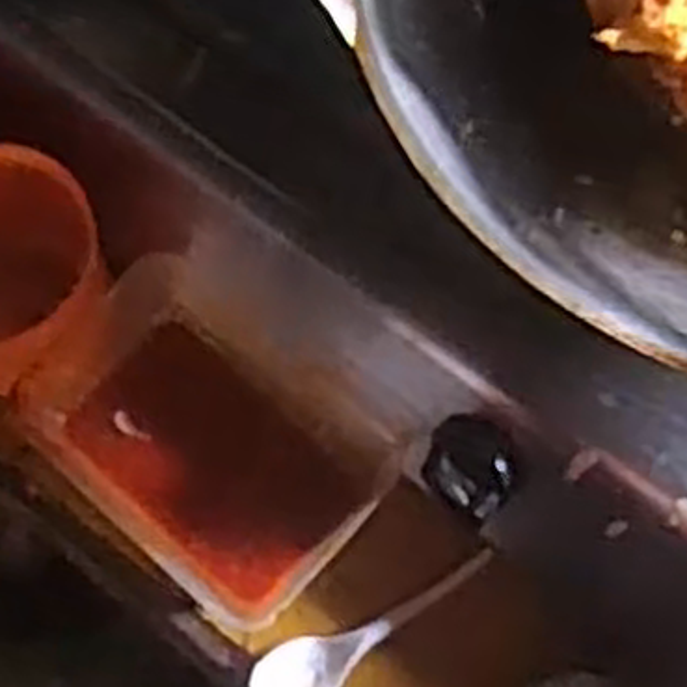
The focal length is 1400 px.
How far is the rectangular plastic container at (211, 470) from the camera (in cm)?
71.6
